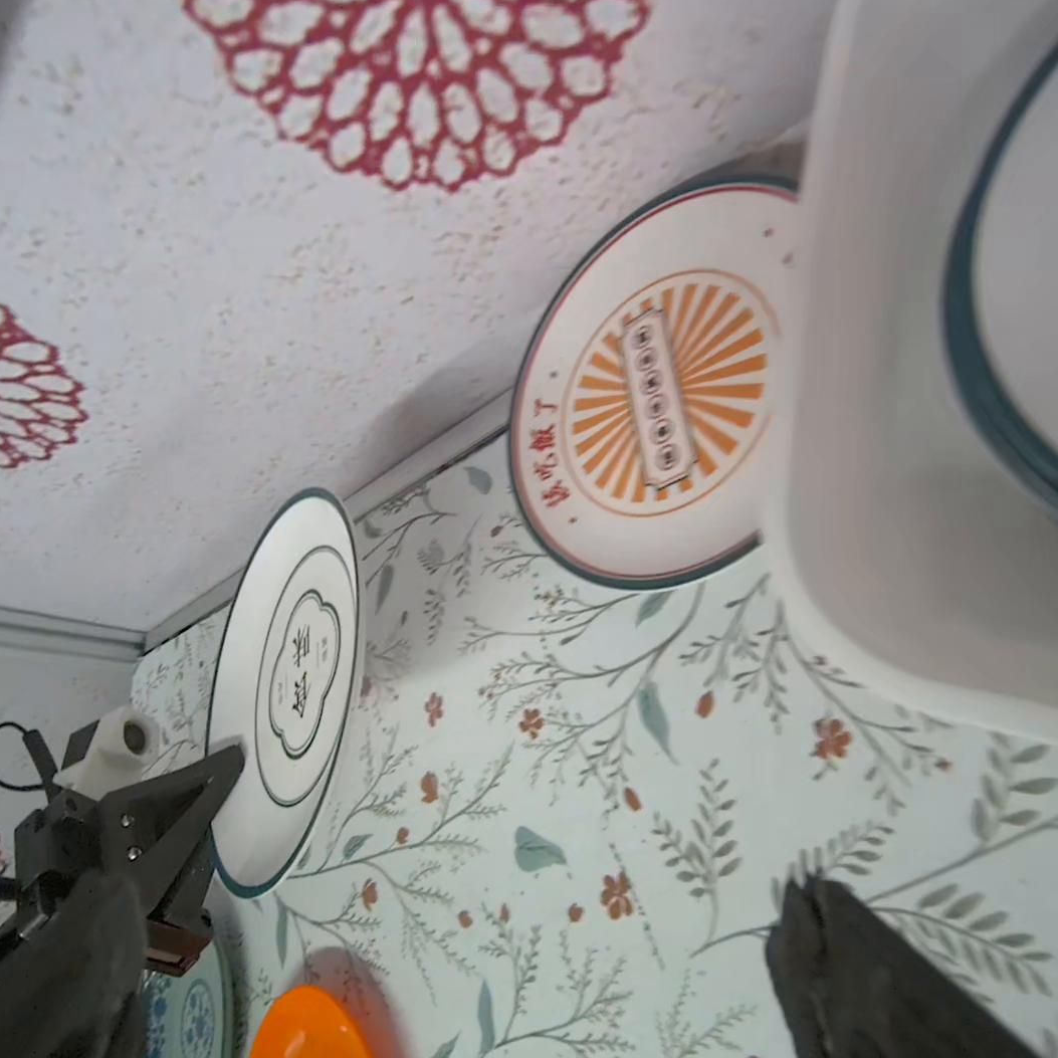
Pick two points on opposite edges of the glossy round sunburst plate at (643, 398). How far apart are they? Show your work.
Actual size ≈ 17.8 cm
Edges: (620, 586), (673, 192)
Apparent size = sqrt((673 - 620)^2 + (586 - 192)^2) = 398 px
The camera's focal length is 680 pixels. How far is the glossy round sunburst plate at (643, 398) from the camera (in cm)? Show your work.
Distance = focal length * actual size / apparent size = 680 * 17.8 / 398 = 30.4 cm
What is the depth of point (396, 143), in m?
0.296
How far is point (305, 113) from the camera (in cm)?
28.1
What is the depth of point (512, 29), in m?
0.259
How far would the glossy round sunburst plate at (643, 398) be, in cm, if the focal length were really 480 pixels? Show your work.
Distance = focal length * actual size / apparent size = 480 * 17.8 / 398 = 21.5 cm
